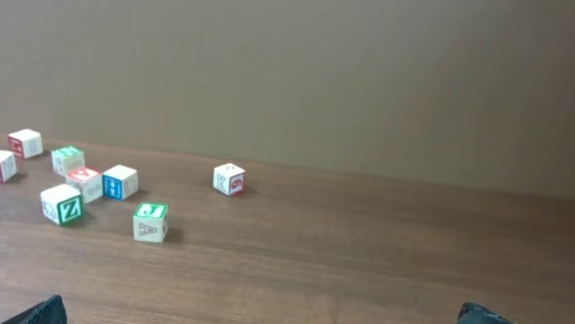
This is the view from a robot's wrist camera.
### I'd like the distance from the camera to the spot at (558, 238). Tell me briefly.
The spot at (558, 238) is at a depth of 0.546 m.

### Q: distance between the spot at (286, 282) and the spot at (362, 106)? Tell me briefly.
The Euclidean distance from the spot at (286, 282) to the spot at (362, 106) measures 0.322 m.

### Check whether the distance from the camera to the spot at (286, 282) exceeds 0.5 m. (yes/no)
no

### What's the depth of the spot at (325, 119) in this frame? Tell me briefly.
The spot at (325, 119) sits 0.621 m from the camera.

